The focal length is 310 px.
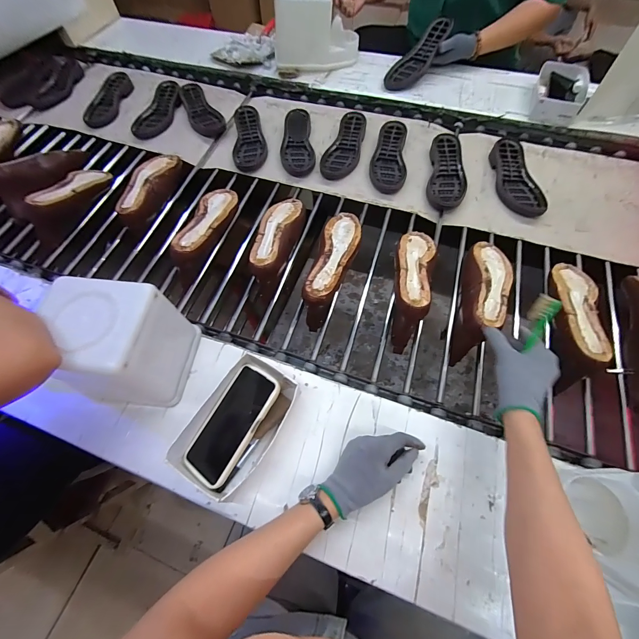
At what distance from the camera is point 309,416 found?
19.59 inches

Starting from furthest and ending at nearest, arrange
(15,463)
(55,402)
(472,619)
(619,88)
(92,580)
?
1. (92,580)
2. (619,88)
3. (15,463)
4. (55,402)
5. (472,619)

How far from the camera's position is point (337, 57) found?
983 mm

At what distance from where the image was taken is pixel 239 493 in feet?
1.486

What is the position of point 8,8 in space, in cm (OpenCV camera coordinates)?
(-102.6, -102.6, 103.3)

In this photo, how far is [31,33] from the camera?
1117 millimetres

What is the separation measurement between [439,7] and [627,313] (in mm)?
1026

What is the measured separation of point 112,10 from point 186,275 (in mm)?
1389

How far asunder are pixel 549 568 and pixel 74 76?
178.1cm

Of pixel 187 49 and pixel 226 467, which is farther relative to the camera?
pixel 187 49

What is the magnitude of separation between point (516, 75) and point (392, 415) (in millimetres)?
1087

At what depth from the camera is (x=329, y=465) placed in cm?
47.0

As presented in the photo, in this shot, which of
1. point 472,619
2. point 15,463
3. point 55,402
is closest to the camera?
point 472,619

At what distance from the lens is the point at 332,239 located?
2.065 ft

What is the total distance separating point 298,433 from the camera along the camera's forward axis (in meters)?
0.489

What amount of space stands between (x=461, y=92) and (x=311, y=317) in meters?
0.832

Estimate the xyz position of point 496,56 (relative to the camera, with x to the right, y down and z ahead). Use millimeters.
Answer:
(585, -873, 1039)

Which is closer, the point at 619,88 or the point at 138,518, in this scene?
the point at 619,88

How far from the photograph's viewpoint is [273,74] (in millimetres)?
1018

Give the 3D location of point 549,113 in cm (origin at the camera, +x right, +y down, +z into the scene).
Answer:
(60.9, -54.4, 82.9)

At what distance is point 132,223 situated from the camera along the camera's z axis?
2.446 feet

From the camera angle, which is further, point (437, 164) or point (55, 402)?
point (437, 164)

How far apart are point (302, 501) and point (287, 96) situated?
44.18 inches
